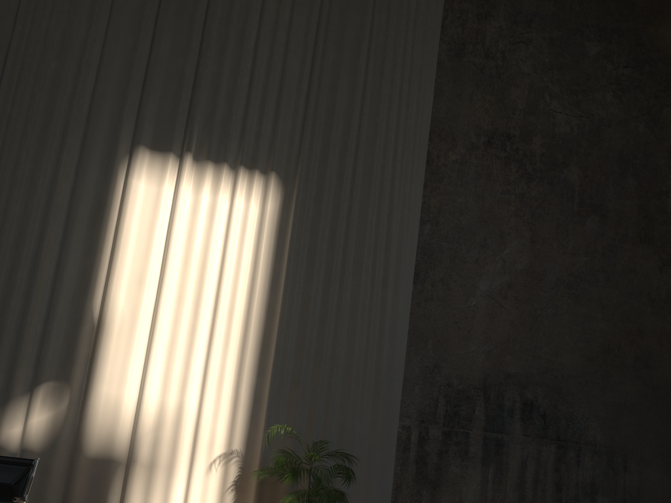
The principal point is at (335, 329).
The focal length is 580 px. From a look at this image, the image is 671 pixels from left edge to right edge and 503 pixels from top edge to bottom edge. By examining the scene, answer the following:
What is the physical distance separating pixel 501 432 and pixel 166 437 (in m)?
4.11

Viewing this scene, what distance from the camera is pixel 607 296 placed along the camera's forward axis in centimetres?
786

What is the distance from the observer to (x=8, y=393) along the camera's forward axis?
6186mm

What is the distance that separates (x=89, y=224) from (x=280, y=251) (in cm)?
221

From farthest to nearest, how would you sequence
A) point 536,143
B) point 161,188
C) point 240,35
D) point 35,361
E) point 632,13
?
point 632,13, point 536,143, point 240,35, point 161,188, point 35,361

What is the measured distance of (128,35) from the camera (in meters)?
7.00

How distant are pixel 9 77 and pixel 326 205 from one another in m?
3.93

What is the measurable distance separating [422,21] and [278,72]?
7.04 feet

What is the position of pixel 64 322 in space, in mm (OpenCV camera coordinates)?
(-3023, -76, 6426)

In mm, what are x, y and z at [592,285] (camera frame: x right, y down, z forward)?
(3495, -592, 7845)

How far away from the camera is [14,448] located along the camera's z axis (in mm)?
6243

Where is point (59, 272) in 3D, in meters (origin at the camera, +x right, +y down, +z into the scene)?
(-3.09, -0.63, 6.45)

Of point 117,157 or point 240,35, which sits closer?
point 117,157

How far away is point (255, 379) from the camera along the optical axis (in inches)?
266

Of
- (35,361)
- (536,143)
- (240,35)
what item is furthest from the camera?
(536,143)

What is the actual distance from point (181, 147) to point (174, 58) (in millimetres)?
1131

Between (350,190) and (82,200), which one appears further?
(350,190)

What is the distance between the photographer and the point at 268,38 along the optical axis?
7.31m

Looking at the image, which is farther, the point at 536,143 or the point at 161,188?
the point at 536,143

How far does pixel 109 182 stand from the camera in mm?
6681

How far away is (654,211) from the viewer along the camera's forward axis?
8174 millimetres

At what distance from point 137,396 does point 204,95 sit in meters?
3.74

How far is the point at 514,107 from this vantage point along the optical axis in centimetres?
800
